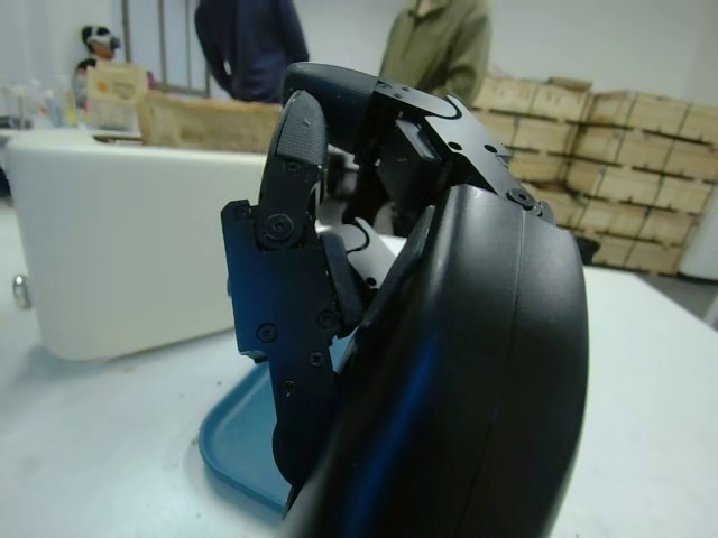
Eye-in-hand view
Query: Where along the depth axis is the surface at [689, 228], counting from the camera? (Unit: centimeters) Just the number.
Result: 258.1
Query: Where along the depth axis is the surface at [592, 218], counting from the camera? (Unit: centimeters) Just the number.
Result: 268.8
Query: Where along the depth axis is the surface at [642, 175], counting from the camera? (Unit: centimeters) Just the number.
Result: 247.8
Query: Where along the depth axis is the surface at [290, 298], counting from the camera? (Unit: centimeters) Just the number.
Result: 7.8
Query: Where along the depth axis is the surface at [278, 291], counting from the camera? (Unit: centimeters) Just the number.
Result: 7.8
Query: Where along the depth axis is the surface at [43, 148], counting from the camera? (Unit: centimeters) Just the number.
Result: 20.7
